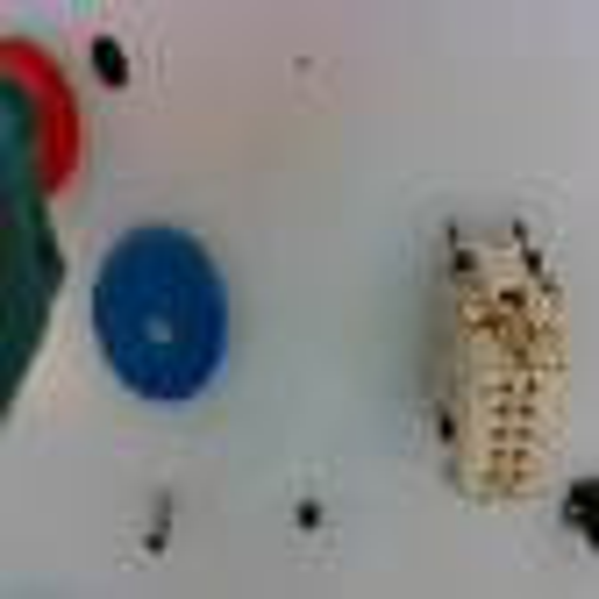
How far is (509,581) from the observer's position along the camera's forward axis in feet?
1.168

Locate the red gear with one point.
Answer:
(60, 124)

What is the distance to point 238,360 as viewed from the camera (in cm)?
31.8

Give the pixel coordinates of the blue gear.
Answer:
(153,310)

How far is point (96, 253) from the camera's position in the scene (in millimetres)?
311

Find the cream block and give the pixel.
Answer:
[502, 367]

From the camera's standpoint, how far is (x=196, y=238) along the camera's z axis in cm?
30.4

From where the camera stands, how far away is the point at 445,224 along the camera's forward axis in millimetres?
281

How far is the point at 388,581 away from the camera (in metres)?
0.359
